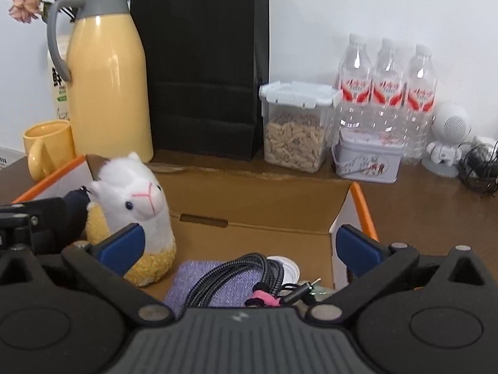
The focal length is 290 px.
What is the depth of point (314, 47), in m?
0.52
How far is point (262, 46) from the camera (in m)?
0.46
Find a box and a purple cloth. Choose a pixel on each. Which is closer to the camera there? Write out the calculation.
Box: pixel (299, 111), depth ≈ 43.3 cm
Purple cloth: pixel (233, 295), depth ≈ 22.1 cm
Depths: 22.1 < 43.3
Answer: purple cloth
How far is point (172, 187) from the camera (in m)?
0.33
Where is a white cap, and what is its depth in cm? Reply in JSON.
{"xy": [358, 40], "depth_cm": 46.1}
